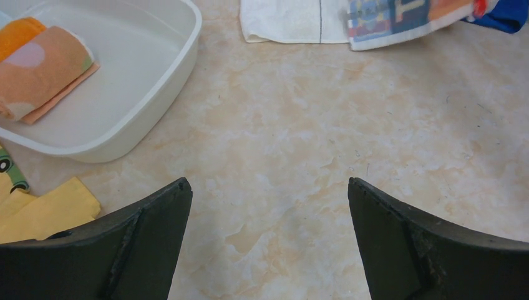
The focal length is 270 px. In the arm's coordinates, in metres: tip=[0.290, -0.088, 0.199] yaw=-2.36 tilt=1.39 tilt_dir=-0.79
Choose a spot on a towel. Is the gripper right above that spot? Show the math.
Towel: pixel (43, 69)
Going straight down, the gripper lands at: (267, 246)
Error right in the image ≈ -0.294 m
Error up in the image ≈ 0.204 m
Image right, in the arm's axes = (cos(yaw), sin(yaw)) = (cos(-2.36), sin(-2.36)) = (-0.710, -0.704)
Image up, in the arm's axes = (-sin(yaw), cos(yaw)) = (0.704, -0.710)
Move = error right * image right + error up * image up = -0.294 * (-0.710, -0.704) + 0.204 * (0.704, -0.710) = (0.352, 0.062) m
Goal = tip + move = (0.290, -0.088) + (0.352, 0.062) = (0.642, -0.026) m
Distance to move = sqrt(0.352^2 + 0.062^2) = 0.357 m
Lined up (within 0.02 m)? 0.357 >= 0.02, so no
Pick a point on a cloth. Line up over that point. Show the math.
Cloth: pixel (283, 21)
Going straight down, the gripper lands at: (267, 246)
Error right in the image ≈ 0.025 m
Error up in the image ≈ 0.369 m
Image right, in the arm's axes = (cos(yaw), sin(yaw)) = (cos(-2.36), sin(-2.36)) = (-0.710, -0.704)
Image up, in the arm's axes = (-sin(yaw), cos(yaw)) = (0.704, -0.710)
Move = error right * image right + error up * image up = 0.025 * (-0.710, -0.704) + 0.369 * (0.704, -0.710) = (0.242, -0.280) m
Goal = tip + move = (0.290, -0.088) + (0.242, -0.280) = (0.532, -0.368) m
Distance to move = sqrt(0.242^2 + (-0.280)^2) = 0.370 m
Lined up before moving (within 0.02 m)? 0.370 >= 0.02, so no
